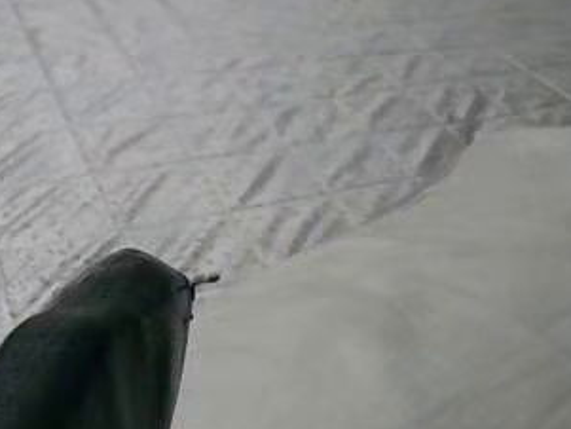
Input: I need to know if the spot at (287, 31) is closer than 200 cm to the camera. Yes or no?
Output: yes
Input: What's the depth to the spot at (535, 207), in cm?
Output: Maybe 43.7 cm.
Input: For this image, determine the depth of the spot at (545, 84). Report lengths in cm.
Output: Maybe 95.5 cm.
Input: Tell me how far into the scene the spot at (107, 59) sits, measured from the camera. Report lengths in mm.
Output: About 968 mm.
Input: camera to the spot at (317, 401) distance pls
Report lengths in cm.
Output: That's 32.5 cm.
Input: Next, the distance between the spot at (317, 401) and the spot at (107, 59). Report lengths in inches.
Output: About 28.7 in.
